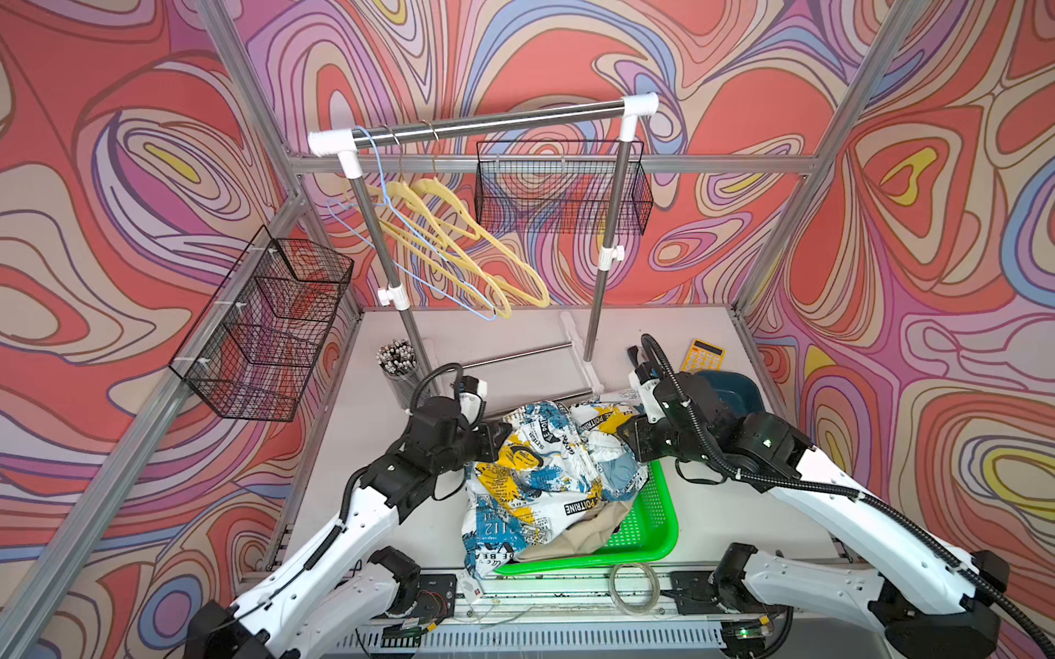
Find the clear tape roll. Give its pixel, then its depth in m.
(615, 597), 0.732 m
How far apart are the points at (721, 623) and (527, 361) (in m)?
0.678
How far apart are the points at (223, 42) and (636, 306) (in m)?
1.119
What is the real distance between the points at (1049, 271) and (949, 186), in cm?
19.7
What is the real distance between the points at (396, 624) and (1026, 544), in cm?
95.3
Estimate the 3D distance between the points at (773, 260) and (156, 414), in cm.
134.4
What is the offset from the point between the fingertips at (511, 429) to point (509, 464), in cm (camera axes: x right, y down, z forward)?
-0.2, 5.8, -3.4
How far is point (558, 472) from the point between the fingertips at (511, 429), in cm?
11.8
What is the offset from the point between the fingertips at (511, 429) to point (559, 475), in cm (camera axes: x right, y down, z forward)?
9.0, 8.8, -0.3
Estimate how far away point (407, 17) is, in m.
0.734
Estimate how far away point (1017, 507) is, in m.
0.552
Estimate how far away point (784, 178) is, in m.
0.952
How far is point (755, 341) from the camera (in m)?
1.203
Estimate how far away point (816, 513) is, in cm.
44.4
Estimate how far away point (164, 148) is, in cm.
61.8
